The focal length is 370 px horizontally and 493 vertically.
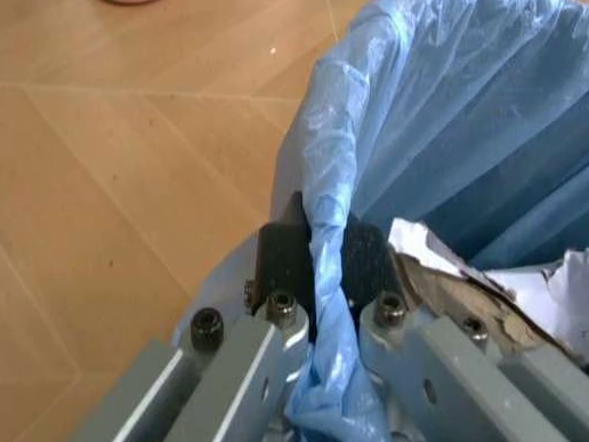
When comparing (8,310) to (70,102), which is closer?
(8,310)

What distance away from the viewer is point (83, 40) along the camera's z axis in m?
0.71

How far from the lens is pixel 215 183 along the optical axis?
1.927 feet

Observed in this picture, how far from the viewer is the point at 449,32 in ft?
0.49

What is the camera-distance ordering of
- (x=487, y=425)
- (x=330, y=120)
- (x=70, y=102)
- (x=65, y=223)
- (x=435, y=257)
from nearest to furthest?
1. (x=487, y=425)
2. (x=330, y=120)
3. (x=435, y=257)
4. (x=65, y=223)
5. (x=70, y=102)

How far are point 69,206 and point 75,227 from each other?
3.4 cm

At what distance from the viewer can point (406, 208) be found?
0.692ft

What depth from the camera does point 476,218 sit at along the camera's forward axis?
0.706 feet

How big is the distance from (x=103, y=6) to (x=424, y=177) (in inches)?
31.73

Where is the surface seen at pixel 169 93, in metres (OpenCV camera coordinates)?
(-0.229, -0.176, 0.669)

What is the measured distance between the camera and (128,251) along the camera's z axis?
1.665ft

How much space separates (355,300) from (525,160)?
0.491 feet

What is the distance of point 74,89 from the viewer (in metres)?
0.64

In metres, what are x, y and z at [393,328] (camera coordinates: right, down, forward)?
(0.023, 0.018, 0.085)

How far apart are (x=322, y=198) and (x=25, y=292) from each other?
19.88 inches

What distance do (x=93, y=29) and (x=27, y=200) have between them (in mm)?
337

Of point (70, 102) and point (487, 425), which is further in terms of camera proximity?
point (70, 102)

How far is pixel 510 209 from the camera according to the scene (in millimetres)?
210

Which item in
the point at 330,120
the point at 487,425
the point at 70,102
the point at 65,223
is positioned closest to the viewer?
the point at 487,425

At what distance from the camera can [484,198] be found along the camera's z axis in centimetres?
20.8

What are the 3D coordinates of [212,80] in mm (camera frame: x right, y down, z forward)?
(-157, -202, 703)

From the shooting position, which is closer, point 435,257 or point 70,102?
point 435,257
